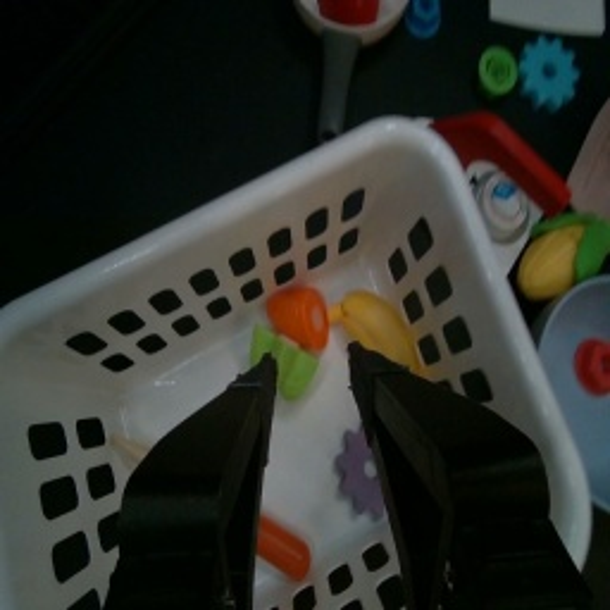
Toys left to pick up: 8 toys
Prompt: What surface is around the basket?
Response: The basket is on a dark, black surface.

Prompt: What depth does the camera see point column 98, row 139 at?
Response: Approx. 331 millimeters

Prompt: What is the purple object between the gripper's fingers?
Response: A toy gear

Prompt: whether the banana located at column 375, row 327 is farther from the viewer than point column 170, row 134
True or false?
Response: False

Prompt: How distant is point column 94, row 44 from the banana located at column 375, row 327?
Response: Approx. 322 millimeters

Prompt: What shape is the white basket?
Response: Rectangular with rounded corners

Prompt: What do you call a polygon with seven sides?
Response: A heptagon

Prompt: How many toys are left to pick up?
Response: There are 8 toys left to pick up.

